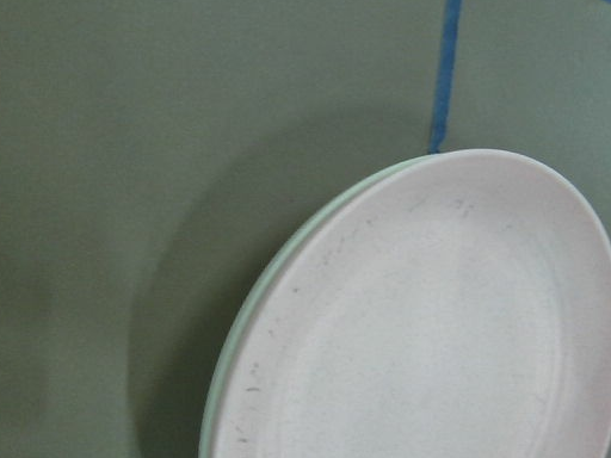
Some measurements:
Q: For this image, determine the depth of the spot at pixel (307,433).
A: About 8.7 inches
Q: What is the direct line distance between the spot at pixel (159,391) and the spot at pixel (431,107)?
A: About 6.7 inches
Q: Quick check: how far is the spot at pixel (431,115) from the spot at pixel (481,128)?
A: About 1.3 inches
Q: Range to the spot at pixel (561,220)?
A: About 10.2 inches
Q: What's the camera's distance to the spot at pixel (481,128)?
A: About 10.9 inches
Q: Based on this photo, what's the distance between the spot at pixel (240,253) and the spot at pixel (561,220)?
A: About 5.9 inches
